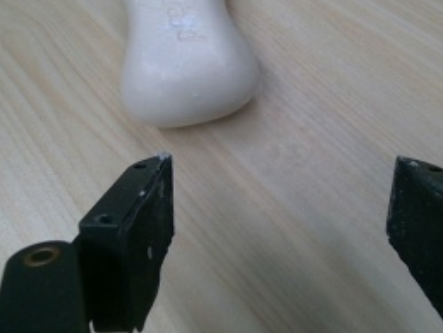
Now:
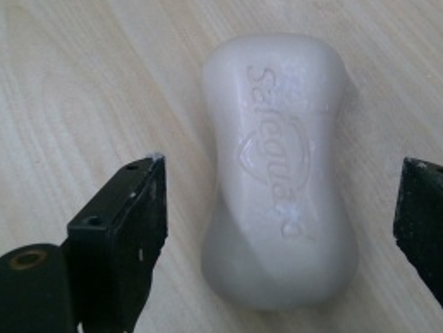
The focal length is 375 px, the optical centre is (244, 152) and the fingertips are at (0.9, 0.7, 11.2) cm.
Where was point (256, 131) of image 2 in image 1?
out of view
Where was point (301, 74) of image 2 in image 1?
out of view
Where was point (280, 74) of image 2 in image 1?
out of view
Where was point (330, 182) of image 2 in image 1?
[219, 5]
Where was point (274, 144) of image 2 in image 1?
out of view
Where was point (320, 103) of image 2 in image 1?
out of view
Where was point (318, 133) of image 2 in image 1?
out of view
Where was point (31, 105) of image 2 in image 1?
out of view
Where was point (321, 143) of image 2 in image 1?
out of view
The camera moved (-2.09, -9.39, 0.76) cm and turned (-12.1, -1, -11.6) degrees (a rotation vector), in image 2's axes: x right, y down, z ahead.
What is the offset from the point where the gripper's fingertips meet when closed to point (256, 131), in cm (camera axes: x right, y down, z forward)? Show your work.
Same point in image 1: out of view, so can't triangulate
Depth by eye ≈ 11.8 cm
Right of the camera = (x - centre x) · depth / focal length = (256 - 244) · 11.8 / 375 = 0.4 cm
Down from the camera = (y - centre y) · depth / focal length = (131 - 152) · 11.8 / 375 = -0.7 cm
Offset = (right, down, depth) - fingertips = (0.4, -0.7, 11.8) - (0.9, 0.7, 11.2) = (-0.5, -1.4, 0.6) cm
Would the fingertips close on that exact spot? maybe
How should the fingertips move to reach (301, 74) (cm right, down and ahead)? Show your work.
Same point in image 1: out of view, so can't triangulate
Depth by eye ≈ 12.2 cm
Right of the camera = (x - centre x) · depth / focal length = (301 - 244) · 12.2 / 375 = 1.9 cm
Down from the camera = (y - centre y) · depth / focal length = (74 - 152) · 12.2 / 375 = -2.5 cm
Offset = (right, down, depth) - fingertips = (1.9, -2.5, 12.2) - (0.9, 0.7, 11.2) = (1.0, -3.2, 1.0) cm
Would the fingertips close on that exact spot? no
